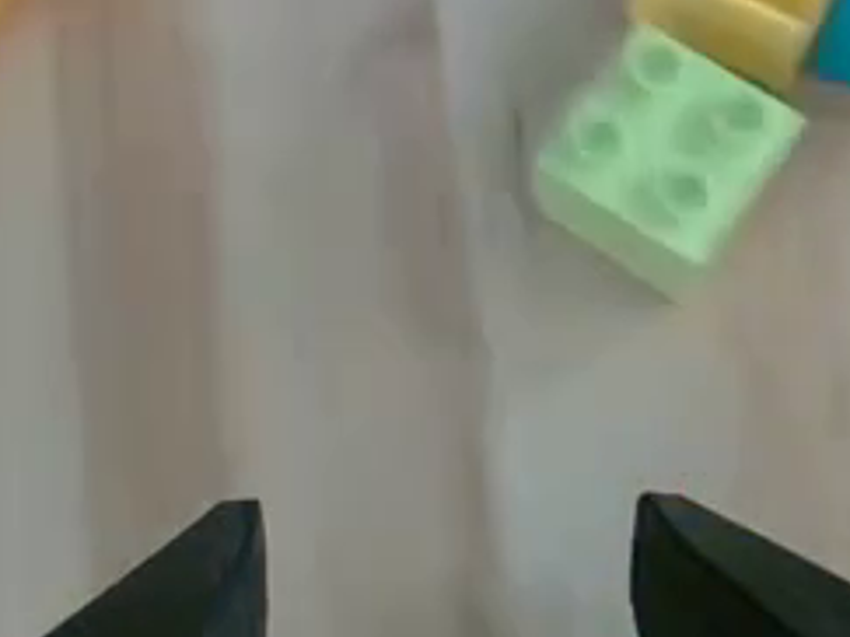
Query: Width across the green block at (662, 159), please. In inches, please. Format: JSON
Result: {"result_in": 1.3}
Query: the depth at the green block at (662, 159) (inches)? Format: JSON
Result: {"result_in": 7.2}
